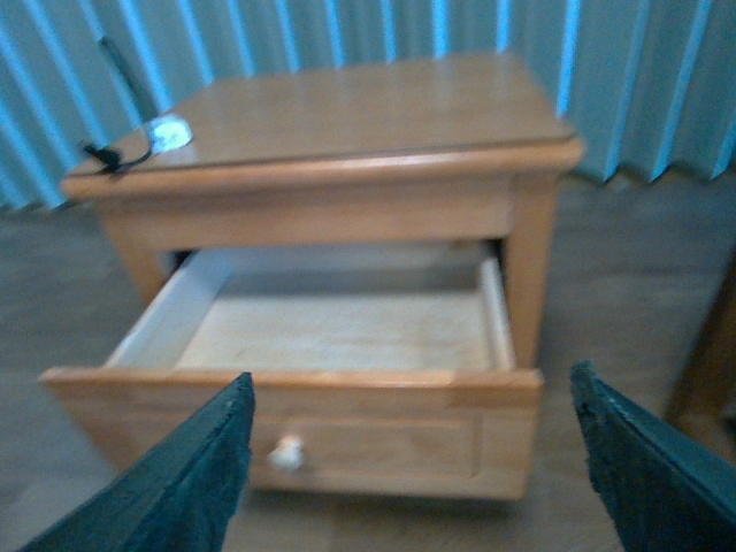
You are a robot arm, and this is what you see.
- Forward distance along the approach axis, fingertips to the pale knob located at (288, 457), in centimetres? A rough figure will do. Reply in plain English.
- The axial distance from the jaws to the pale knob located at (288, 457) is 16 centimetres.
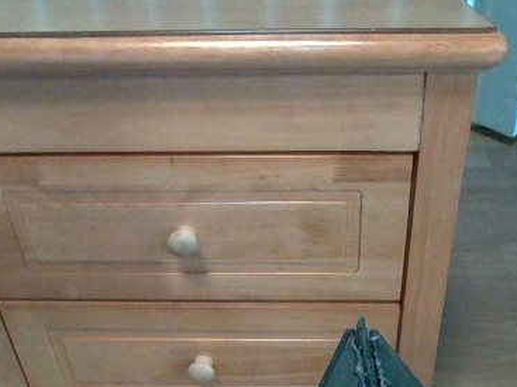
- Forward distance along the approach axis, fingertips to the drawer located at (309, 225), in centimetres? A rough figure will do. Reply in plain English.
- The axial distance from the jaws to the drawer located at (309, 225) is 32 centimetres.
